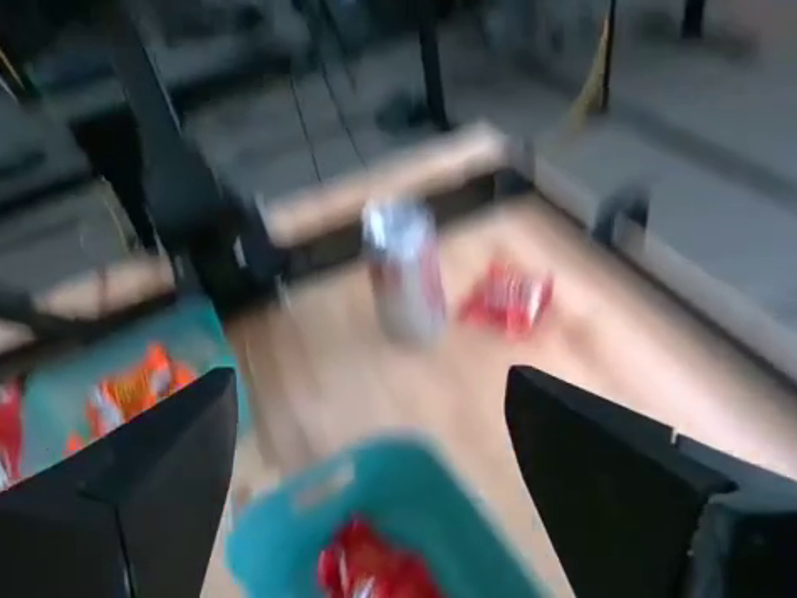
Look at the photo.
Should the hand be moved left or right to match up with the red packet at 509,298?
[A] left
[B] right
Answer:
[B] right
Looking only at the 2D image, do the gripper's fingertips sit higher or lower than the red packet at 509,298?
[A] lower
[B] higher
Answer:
[A] lower
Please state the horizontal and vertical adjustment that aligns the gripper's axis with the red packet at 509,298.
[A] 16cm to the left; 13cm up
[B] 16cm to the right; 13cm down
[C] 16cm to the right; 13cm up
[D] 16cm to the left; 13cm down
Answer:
[B] 16cm to the right; 13cm down
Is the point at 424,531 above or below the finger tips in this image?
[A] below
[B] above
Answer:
[A] below
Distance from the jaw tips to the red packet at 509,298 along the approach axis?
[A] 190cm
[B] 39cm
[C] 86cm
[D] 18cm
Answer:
[B] 39cm
